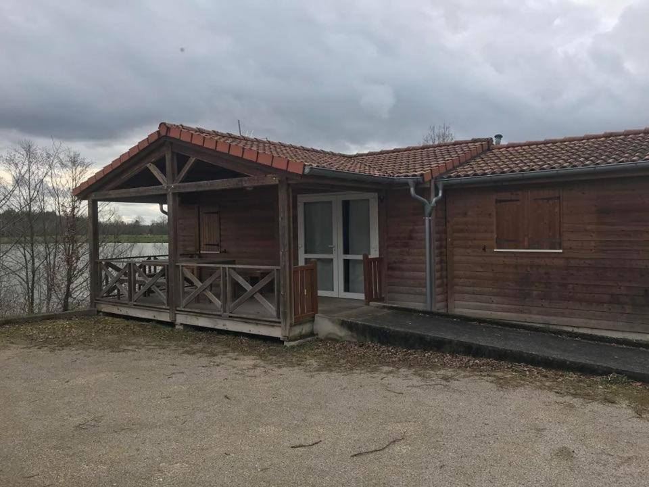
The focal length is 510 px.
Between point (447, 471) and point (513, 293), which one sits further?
point (513, 293)

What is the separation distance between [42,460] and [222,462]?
4.13 feet

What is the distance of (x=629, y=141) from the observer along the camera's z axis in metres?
8.12

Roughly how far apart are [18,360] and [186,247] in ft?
16.7

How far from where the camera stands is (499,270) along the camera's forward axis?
802 centimetres

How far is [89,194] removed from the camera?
9.75 meters

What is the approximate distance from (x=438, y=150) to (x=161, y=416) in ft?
25.3

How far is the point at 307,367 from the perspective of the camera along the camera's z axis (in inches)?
240

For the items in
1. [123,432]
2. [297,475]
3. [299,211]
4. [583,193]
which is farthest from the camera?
[299,211]

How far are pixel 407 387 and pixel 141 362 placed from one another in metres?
3.47

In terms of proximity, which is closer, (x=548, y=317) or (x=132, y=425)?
(x=132, y=425)

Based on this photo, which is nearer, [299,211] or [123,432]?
[123,432]

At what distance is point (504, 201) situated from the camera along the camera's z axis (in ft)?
25.9

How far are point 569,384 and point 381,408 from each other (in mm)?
2015

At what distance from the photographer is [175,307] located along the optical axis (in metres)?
8.49

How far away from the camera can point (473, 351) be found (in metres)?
6.12

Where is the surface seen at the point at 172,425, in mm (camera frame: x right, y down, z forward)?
(-1266, 1513, 4230)

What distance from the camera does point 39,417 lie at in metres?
4.45

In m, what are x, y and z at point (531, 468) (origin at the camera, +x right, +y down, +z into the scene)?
(1.35, 1.47, 3.33)

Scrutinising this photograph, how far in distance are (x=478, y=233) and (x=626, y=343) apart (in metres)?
2.67

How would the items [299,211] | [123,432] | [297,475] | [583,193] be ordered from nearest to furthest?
[297,475] < [123,432] < [583,193] < [299,211]

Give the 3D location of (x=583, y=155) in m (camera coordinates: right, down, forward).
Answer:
(3.88, -1.32, 7.61)

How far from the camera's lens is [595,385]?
5.03 meters
